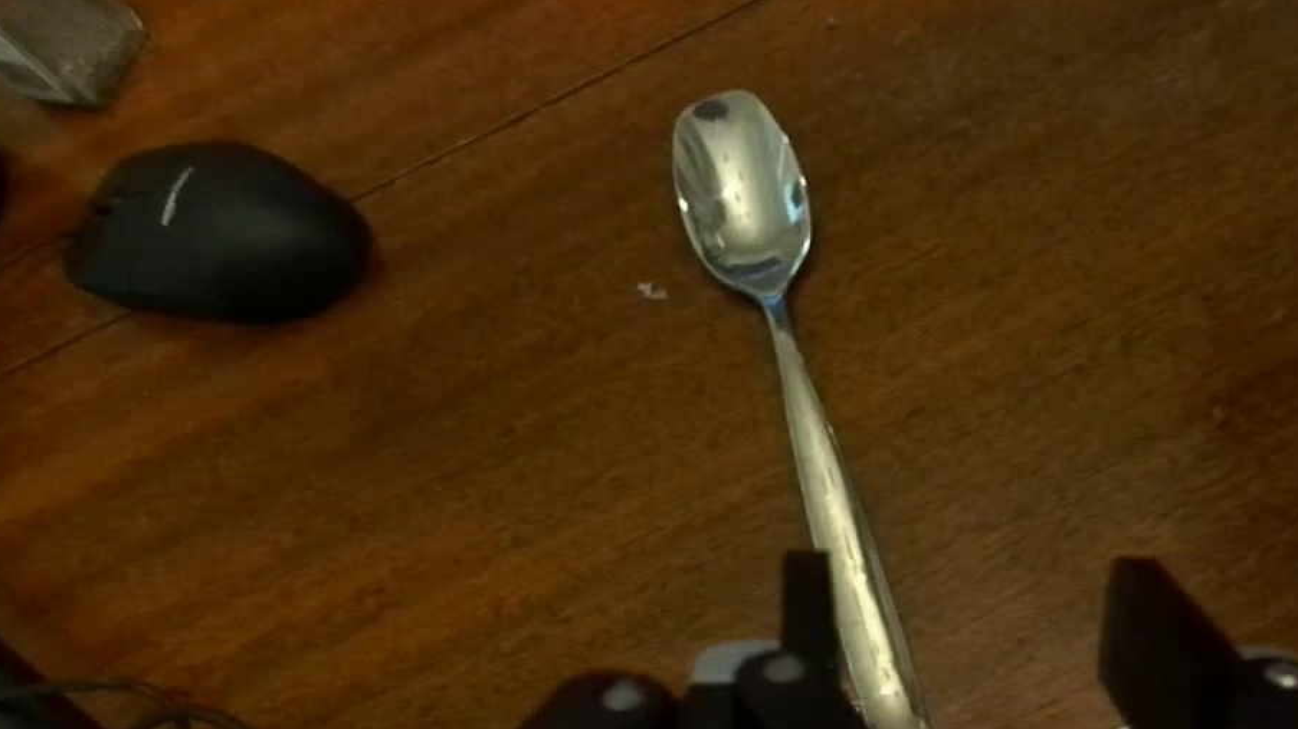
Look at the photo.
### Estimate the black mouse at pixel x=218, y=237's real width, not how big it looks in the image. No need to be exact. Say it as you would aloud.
Six centimetres.

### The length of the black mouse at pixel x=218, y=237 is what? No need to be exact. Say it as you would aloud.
Nine centimetres.

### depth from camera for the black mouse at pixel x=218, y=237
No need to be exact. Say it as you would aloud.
Thirty-four centimetres.

